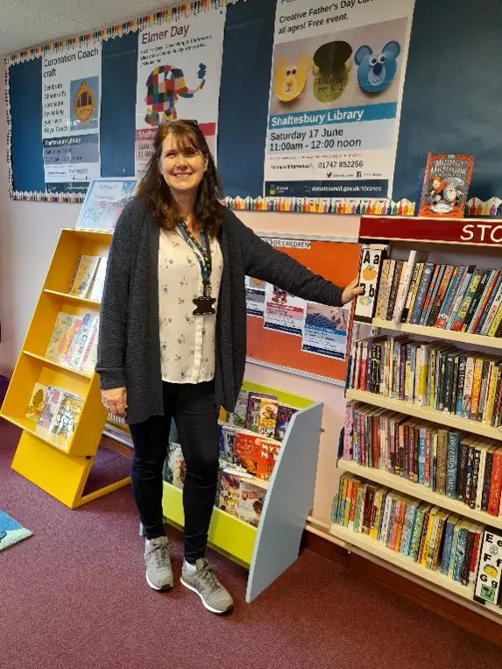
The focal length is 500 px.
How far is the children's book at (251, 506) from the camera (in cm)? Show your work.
Edges: (254, 484), (246, 522)
Actual size ≈ 14.3 cm
Apparent size = √((254 − 246)² + (522 − 484)²) = 39 px
Depth = focal length × actual size ÷ apparent size = 500 × 14.3 ÷ 39 = 183.3 cm
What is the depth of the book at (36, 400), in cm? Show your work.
Edges: (42, 384), (31, 421)
Actual size ≈ 19.6 cm
Apparent size = √((42 − 31)² + (421 − 384)²) = 39 px
Depth = focal length × actual size ÷ apparent size = 500 × 19.6 ÷ 39 = 251.3 cm
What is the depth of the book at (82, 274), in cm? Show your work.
Edges: (90, 255), (77, 296)
Actual size ≈ 21.2 cm
Apparent size = √((90 − 77)² + (296 − 255)²) = 43 px
Depth = focal length × actual size ÷ apparent size = 500 × 21.2 ÷ 43 = 246.5 cm
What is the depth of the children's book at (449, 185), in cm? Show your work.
Edges: (451, 154), (441, 217)
Actual size ≈ 18.4 cm
Apparent size = √((451 − 441)² + (217 − 154)²) = 64 px
Depth = focal length × actual size ÷ apparent size = 500 × 18.4 ÷ 64 = 143.8 cm
